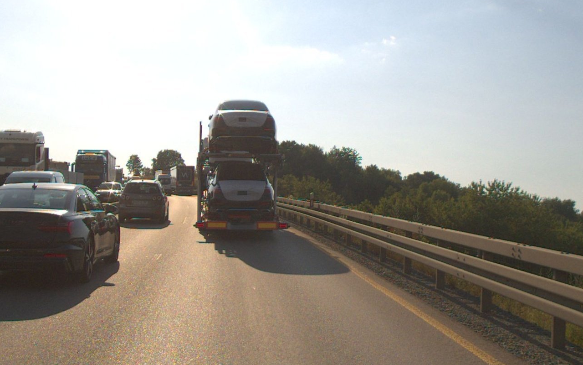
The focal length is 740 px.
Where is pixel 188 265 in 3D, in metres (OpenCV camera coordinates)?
(-1.93, 1.48, 13.70)

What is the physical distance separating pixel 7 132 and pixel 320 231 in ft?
56.9

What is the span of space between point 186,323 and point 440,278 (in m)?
4.83

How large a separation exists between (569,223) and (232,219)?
6789 centimetres

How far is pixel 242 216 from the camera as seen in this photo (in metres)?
21.3

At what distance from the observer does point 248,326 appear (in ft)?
25.7

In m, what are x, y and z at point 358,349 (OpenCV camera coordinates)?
(0.62, 1.47, 6.88)

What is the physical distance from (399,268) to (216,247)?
17.3 ft

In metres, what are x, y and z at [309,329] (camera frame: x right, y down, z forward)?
(0.19, 1.48, 7.79)

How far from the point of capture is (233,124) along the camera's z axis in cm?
1928

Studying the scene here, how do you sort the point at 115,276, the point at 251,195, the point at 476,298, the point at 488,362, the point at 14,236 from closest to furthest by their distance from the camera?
the point at 488,362
the point at 14,236
the point at 476,298
the point at 115,276
the point at 251,195

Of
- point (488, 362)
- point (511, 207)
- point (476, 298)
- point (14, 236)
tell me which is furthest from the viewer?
point (511, 207)

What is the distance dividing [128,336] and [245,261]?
7226mm

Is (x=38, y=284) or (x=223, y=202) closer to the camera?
(x=38, y=284)

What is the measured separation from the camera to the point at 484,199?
265 ft

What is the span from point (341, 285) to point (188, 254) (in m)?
5.15

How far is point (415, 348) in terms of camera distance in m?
7.00

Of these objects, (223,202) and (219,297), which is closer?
(219,297)

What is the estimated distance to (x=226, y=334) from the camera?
7478 millimetres

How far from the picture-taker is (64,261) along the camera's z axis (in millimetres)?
9600

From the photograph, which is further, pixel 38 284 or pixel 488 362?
pixel 38 284

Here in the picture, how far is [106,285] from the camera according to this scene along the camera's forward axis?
1070 cm

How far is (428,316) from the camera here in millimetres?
8730
